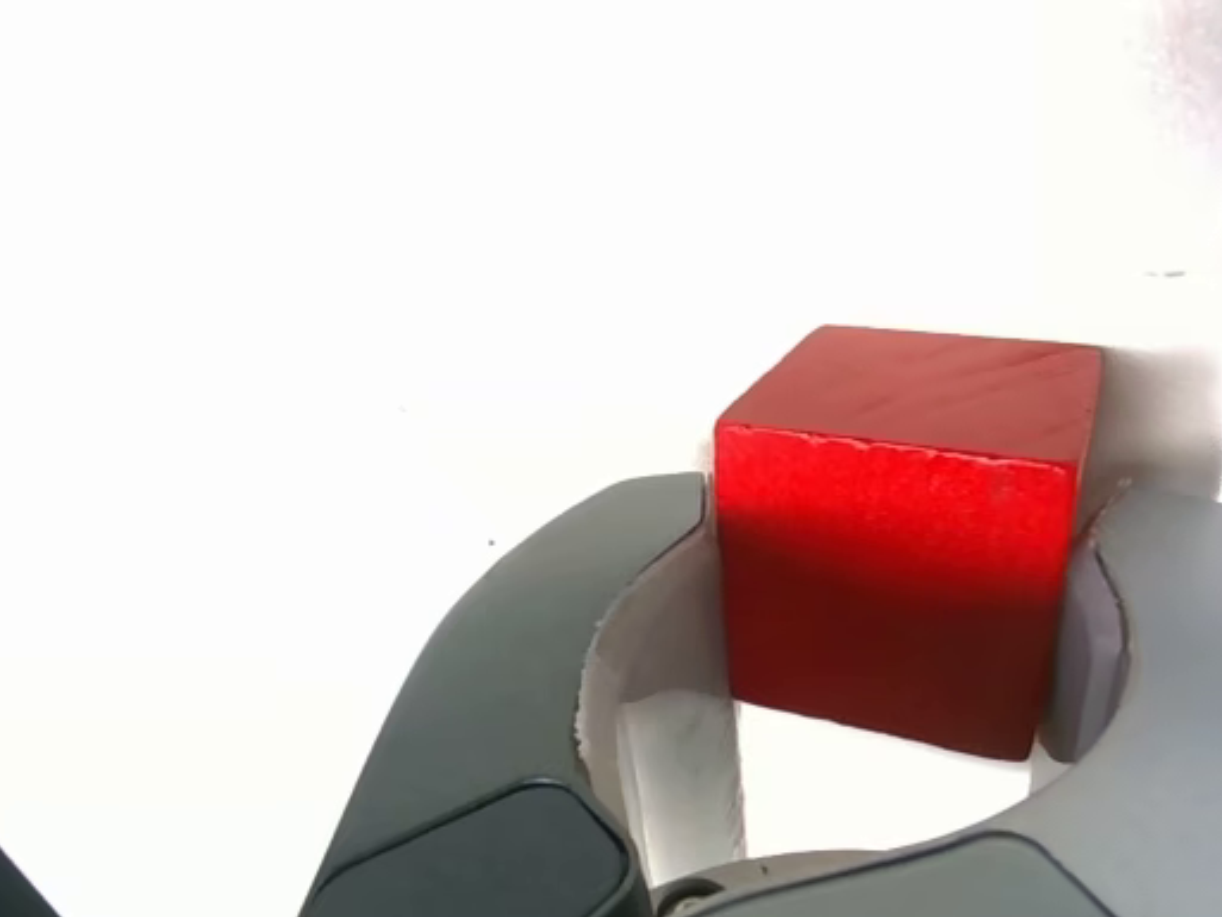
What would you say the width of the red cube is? approximately 39 mm
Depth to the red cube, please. approximately 102 mm
